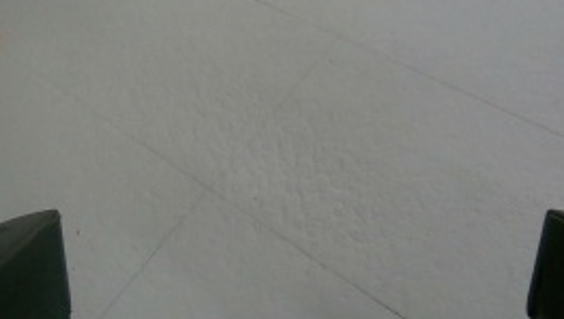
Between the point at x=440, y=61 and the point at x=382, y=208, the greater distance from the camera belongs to the point at x=440, y=61.
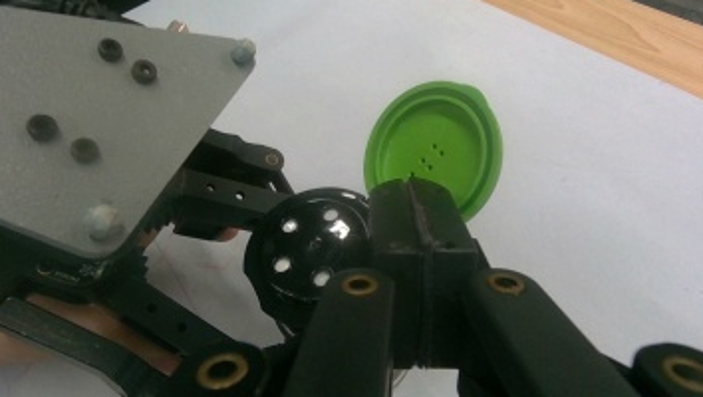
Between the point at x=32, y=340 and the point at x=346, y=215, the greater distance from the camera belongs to the point at x=346, y=215.
